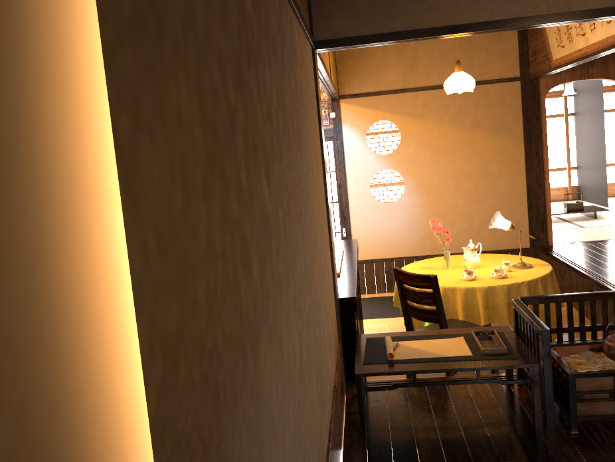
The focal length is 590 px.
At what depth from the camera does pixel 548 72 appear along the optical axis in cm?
621

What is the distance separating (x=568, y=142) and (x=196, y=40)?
11.4m

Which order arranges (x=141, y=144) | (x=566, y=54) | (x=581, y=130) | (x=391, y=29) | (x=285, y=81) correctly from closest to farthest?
(x=141, y=144) < (x=285, y=81) < (x=391, y=29) < (x=566, y=54) < (x=581, y=130)

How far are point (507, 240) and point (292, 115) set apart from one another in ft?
19.0

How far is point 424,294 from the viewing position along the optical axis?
4.13 meters

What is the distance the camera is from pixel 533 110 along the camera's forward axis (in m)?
6.94

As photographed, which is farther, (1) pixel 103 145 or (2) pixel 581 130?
(2) pixel 581 130

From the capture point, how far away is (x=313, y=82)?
3.11 meters

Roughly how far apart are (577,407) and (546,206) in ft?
15.5

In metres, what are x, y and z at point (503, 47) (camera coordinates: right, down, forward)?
(2.31, -2.16, 6.87)

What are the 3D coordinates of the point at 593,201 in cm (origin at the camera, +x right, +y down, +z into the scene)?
(505, -52, 1043)

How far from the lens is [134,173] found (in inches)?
22.7

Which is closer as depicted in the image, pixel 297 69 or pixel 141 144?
pixel 141 144

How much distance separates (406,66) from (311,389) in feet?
19.0

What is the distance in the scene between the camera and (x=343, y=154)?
284 inches

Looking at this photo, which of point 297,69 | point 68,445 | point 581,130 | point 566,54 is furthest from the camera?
point 581,130

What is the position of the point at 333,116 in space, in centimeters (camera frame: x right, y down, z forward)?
(32, -139, 713)

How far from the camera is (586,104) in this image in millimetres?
10288

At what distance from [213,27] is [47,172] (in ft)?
1.68

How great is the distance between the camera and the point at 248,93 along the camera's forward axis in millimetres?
1221

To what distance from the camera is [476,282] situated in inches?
188

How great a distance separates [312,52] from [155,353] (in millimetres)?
2863

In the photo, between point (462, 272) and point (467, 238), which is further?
point (467, 238)
